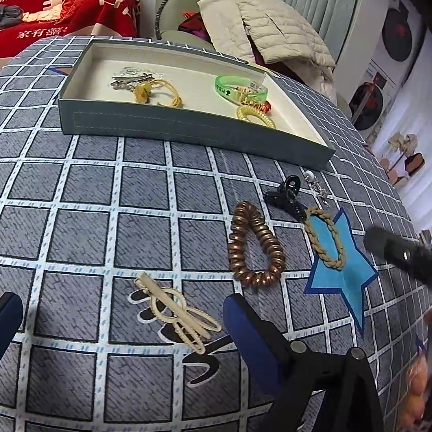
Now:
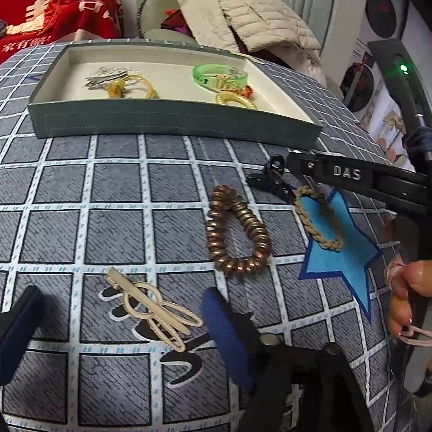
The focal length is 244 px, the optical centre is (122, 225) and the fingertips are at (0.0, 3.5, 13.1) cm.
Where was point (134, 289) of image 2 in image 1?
[162, 293]
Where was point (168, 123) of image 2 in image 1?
[193, 133]
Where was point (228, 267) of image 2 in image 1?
[247, 279]
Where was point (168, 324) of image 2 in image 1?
[191, 327]
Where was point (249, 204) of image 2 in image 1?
[265, 220]
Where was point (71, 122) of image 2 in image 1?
[100, 122]
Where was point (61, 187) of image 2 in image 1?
[89, 188]
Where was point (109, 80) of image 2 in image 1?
[135, 82]
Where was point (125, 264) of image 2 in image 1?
[153, 270]
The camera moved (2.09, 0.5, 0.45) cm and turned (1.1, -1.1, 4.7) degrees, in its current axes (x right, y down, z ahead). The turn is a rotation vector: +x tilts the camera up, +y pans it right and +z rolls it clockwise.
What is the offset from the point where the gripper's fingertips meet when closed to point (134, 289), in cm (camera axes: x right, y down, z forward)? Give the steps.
Match in image 1: (162, 293)
Lens distortion: small
Without the rotation = (162, 293) rotated by (-1.1, 1.1, -4.7) degrees = (173, 295)
Shift in x = 173 - 134 = 39 px
Pixels from centre = 173 - 122 = 51 px
Depth = (focal length * move right - pixels from centre * move ahead) / shift = (244 * 2.09 - 51 * 0.45) / 39 = (509.96 - 22.95) / 39 = 487.01 / 39 = 12.5 cm
Right of the camera = (x - centre x) * depth / focal length = (134 - 122) * 12.5 / 244 = 0.6 cm
Down from the camera = (y - centre y) * depth / focal length = (289 - 225) * 12.5 / 244 = 3.3 cm
Offset = (right, down, depth) - fingertips = (0.6, 3.3, 12.5) - (0.0, 3.5, 13.1) = (0.6, -0.2, -0.6) cm
Between the fingers? yes
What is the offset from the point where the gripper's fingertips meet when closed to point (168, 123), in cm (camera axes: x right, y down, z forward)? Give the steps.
Match in image 1: (193, 133)
Lens distortion: too large to triangulate
Depth by eye: about 18.9 cm
Right of the camera: about 3.8 cm
Down from the camera: about -8.5 cm
Offset = (right, down, depth) - fingertips = (3.8, -8.5, 18.9) - (0.0, 3.5, 13.1) = (3.8, -12.0, 5.8) cm
Between the fingers? no
